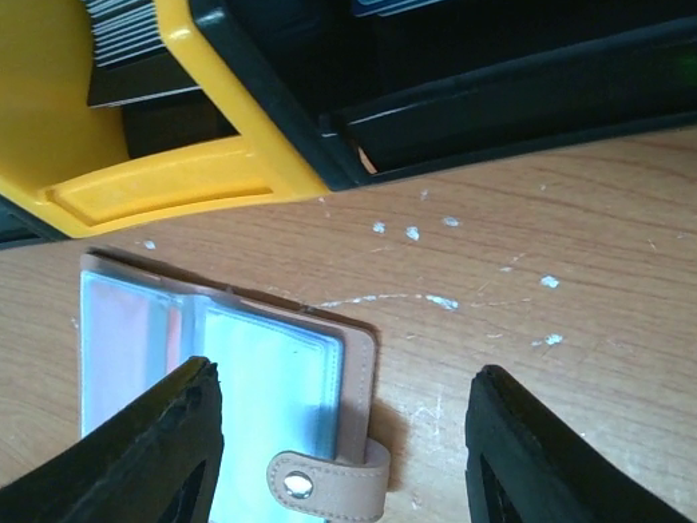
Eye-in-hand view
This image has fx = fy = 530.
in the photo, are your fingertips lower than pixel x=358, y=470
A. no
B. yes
A
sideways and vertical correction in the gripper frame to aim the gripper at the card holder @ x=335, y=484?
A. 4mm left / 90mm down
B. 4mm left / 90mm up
A
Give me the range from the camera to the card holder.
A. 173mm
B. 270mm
A
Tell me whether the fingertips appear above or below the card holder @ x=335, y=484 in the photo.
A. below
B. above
B
